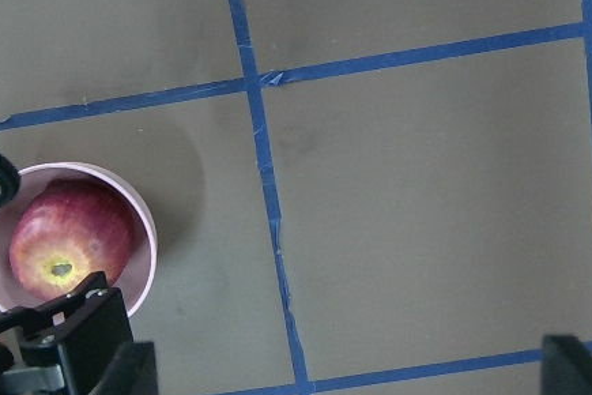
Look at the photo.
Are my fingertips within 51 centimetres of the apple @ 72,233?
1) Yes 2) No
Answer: 1
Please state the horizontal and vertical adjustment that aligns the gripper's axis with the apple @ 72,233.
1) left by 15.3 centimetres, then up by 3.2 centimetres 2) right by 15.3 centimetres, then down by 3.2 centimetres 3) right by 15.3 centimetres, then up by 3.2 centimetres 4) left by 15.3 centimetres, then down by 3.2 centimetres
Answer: 4
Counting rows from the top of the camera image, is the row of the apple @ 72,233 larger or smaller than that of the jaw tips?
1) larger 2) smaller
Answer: 2
